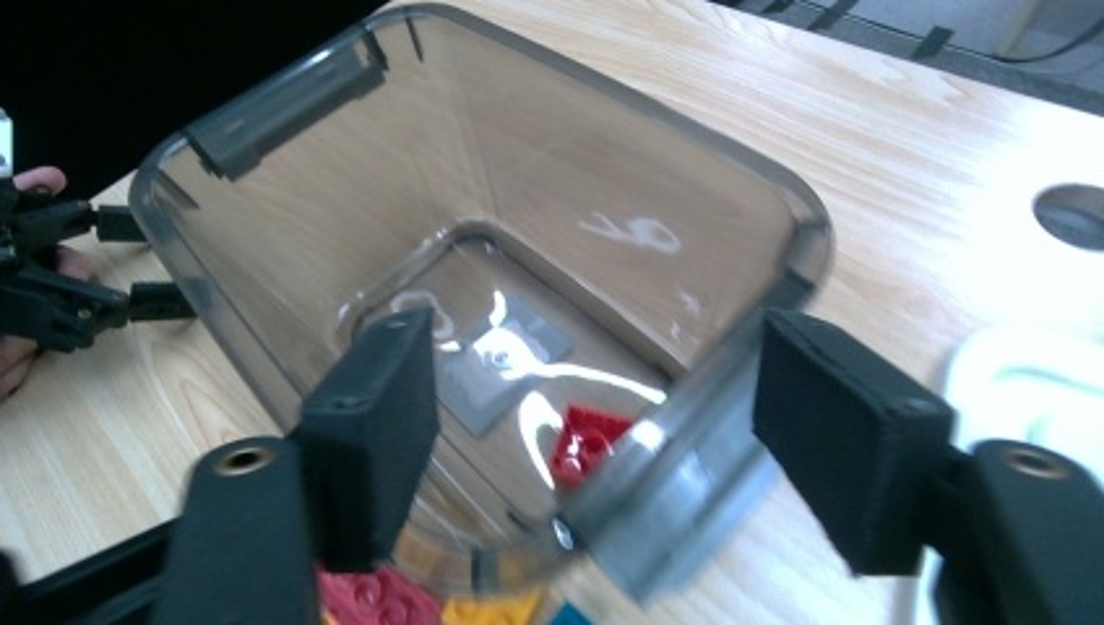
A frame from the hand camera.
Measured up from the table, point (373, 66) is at 11 centimeters.
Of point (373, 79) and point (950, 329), point (373, 79) is higher.
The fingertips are 17 centimeters off the table.
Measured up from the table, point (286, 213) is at 7 centimeters.
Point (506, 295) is 0 centimeters above the table.
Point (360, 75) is 11 centimeters above the table.
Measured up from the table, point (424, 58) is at 11 centimeters.
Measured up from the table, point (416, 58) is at 11 centimeters.
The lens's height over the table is 26 centimeters.
